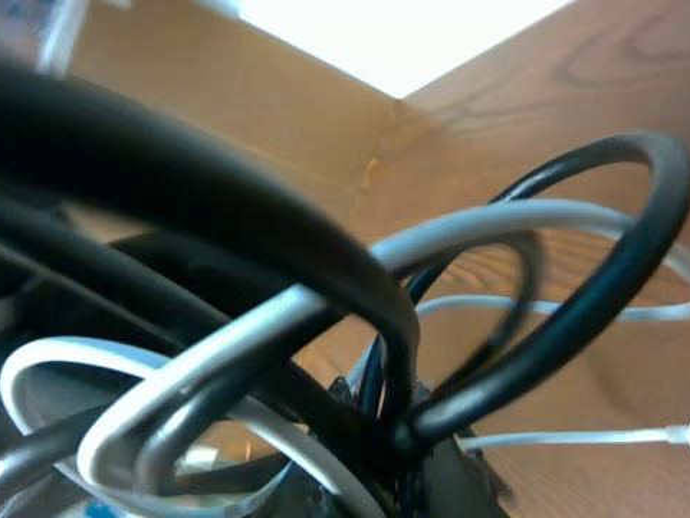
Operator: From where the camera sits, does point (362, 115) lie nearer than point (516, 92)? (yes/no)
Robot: No.
